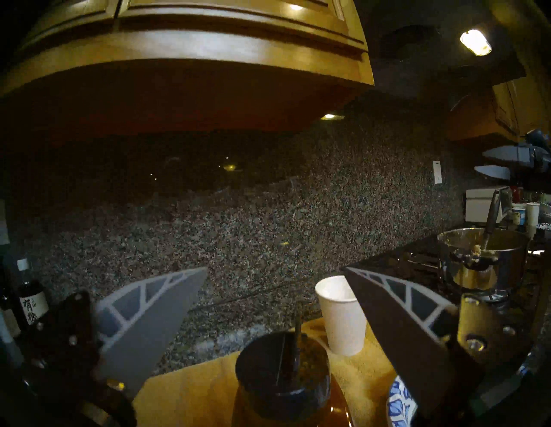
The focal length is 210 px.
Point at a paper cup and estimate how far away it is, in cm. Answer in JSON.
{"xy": [345, 319], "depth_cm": 29.2}
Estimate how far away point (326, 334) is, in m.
0.364
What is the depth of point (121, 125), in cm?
38.8
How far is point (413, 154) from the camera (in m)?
0.844
